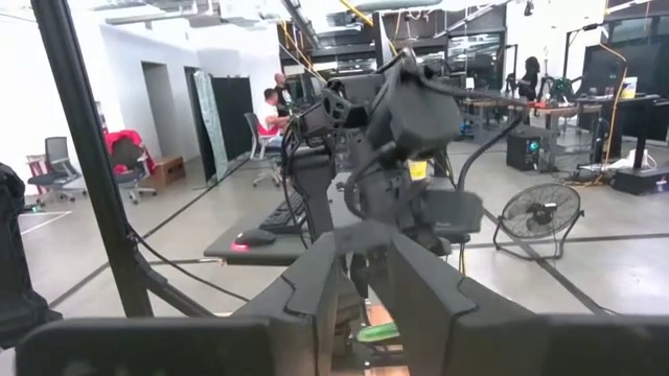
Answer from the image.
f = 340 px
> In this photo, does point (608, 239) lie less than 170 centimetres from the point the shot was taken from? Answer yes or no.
no
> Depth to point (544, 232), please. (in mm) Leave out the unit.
2540
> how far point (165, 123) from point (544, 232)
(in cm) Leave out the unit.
568.3
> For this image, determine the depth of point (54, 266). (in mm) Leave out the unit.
3070
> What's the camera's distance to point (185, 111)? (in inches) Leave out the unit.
235.9
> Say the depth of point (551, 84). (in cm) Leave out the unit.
485.2
